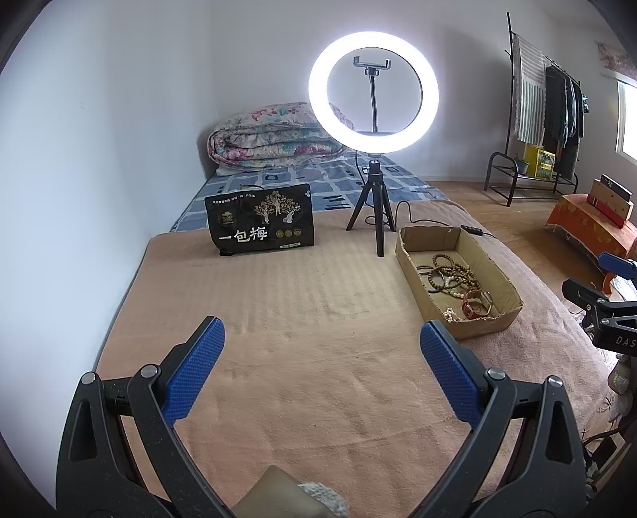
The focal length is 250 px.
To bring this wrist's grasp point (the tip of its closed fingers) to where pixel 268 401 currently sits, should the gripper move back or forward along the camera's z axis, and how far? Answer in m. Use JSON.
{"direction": "forward", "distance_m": 0.147}

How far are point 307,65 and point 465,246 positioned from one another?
1.486 meters

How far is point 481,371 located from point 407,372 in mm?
274

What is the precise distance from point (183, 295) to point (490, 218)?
173.0cm

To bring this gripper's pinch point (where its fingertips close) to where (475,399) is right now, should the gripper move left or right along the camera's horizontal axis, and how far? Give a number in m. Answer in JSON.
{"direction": "right", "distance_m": 0.051}

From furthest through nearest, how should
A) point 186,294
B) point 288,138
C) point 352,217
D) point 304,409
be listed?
point 288,138 → point 352,217 → point 186,294 → point 304,409

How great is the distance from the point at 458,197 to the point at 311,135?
1.225m

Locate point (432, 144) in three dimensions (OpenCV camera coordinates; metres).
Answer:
(0.936, -0.887, 1.735)

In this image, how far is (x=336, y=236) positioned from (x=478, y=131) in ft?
6.704

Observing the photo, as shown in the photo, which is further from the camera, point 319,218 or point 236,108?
point 236,108

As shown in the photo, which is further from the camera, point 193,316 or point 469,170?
point 469,170

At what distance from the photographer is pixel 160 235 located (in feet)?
2.005

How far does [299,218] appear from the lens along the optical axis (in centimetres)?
53.5

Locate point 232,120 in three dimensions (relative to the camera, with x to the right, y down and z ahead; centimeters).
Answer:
(-42.4, -63.6, 101.7)

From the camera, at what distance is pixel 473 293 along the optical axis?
37.9 cm

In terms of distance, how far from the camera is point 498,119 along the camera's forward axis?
1605 millimetres

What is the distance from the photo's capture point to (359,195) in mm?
856

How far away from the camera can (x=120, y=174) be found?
44.0cm

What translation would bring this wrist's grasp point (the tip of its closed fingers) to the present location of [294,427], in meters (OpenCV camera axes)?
(-0.031, 0.183, 0.116)

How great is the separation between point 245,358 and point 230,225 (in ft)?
0.988

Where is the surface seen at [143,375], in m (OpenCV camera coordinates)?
(-0.062, 0.044, 0.062)

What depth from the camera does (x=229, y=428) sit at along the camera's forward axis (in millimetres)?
240

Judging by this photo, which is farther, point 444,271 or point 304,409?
point 444,271

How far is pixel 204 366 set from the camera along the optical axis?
0.088 metres

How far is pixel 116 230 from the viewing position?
1.423 ft

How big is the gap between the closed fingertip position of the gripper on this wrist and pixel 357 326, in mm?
268

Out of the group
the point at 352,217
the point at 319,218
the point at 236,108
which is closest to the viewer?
the point at 352,217
